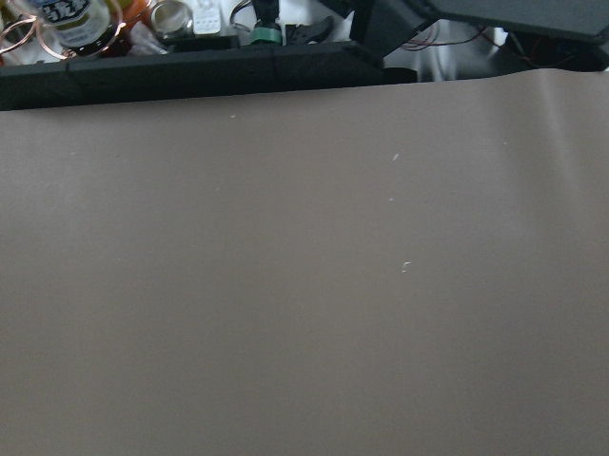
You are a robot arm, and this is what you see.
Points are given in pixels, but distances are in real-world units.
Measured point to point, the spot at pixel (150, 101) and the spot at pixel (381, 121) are 9 inches apart.
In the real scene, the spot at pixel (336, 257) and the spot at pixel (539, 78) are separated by 11 inches, point to point.
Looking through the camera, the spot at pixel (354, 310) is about 15 inches away.
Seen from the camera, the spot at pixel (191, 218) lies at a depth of 16 inches.
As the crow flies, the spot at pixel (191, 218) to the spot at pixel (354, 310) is 7 inches.
